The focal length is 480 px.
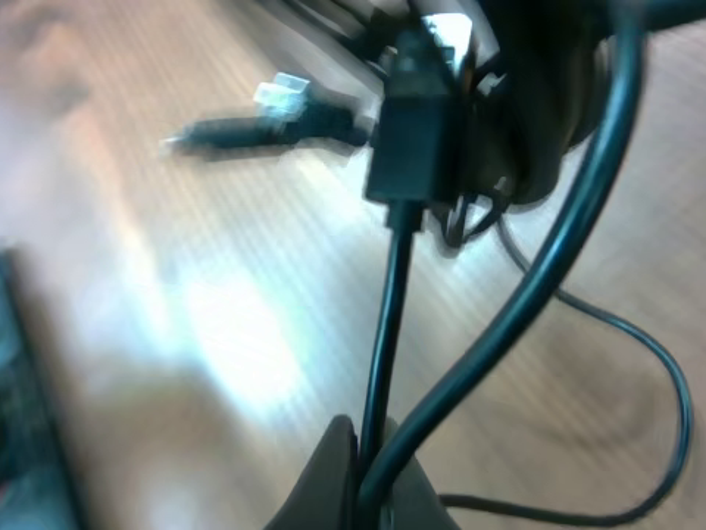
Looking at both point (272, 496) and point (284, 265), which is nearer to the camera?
point (272, 496)

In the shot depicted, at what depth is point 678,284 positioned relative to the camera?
0.551ft

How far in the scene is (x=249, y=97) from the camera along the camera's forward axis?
0.297m

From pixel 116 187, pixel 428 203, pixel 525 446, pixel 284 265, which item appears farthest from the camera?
pixel 116 187

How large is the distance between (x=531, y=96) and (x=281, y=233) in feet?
0.624

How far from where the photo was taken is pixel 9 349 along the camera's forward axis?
297 mm

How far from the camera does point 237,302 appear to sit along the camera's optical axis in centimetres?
25.6

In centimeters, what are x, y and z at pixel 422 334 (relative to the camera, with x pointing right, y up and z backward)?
(3.0, -3.0, -20.6)

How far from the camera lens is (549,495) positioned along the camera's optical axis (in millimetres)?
168

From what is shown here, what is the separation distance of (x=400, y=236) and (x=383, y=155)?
0.043 feet

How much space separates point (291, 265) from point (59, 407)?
0.590 feet

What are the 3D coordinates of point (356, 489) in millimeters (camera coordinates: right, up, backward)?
(1, -35, -74)

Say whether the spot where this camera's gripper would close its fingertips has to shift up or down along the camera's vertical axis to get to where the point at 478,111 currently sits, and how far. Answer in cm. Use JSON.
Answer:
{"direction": "up", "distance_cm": 6.0}

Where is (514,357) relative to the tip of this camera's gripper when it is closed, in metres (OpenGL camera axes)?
(0.061, -0.002, -0.092)

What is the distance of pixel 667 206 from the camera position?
0.177 m

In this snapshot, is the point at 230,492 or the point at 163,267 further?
the point at 163,267

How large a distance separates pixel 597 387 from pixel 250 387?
15.6cm

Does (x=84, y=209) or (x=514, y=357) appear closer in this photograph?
(x=514, y=357)

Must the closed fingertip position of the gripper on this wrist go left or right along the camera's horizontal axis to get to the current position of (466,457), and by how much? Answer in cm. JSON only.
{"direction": "right", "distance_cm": 4.2}

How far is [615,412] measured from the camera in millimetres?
166

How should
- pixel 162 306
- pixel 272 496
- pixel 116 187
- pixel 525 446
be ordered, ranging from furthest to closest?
1. pixel 116 187
2. pixel 162 306
3. pixel 272 496
4. pixel 525 446

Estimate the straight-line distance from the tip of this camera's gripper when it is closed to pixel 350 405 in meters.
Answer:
0.120

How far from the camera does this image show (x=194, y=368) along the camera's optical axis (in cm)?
25.7

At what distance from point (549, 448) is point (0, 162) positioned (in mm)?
473

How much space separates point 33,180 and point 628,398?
0.429m

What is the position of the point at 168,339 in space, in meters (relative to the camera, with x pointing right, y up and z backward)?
(-0.104, -0.042, -0.271)

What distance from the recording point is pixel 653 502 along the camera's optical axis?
154 mm
